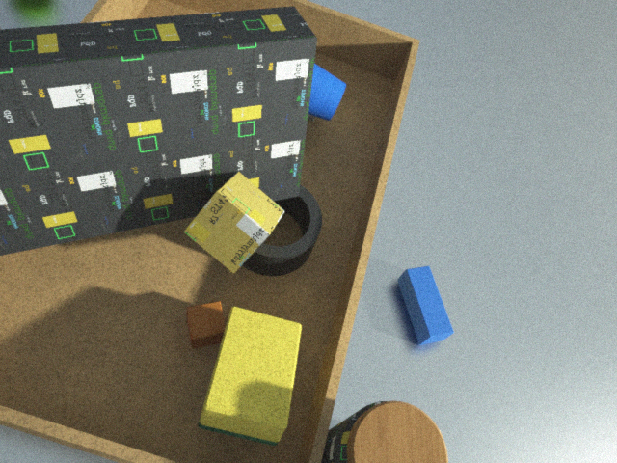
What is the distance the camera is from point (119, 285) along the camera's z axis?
0.53 meters

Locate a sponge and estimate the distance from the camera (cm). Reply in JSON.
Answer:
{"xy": [253, 377], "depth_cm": 42.9}

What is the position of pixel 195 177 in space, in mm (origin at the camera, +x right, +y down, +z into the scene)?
(-108, -52, 486)

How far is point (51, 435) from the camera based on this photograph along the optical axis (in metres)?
0.39

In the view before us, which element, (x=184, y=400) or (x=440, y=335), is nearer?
(x=184, y=400)

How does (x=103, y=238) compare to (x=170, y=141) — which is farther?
(x=103, y=238)

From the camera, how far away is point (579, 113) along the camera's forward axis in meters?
0.81

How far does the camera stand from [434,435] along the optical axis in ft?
1.27

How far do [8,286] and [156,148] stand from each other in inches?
8.73

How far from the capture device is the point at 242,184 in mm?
485

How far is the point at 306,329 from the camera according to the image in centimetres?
55.0

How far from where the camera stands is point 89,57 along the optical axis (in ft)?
1.21

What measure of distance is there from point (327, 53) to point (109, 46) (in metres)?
0.43

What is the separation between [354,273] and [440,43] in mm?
496

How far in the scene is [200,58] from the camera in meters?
0.40

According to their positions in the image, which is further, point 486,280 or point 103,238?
point 486,280

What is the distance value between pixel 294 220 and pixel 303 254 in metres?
0.08

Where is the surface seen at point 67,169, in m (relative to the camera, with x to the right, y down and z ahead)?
(-0.202, -0.052, 0.429)
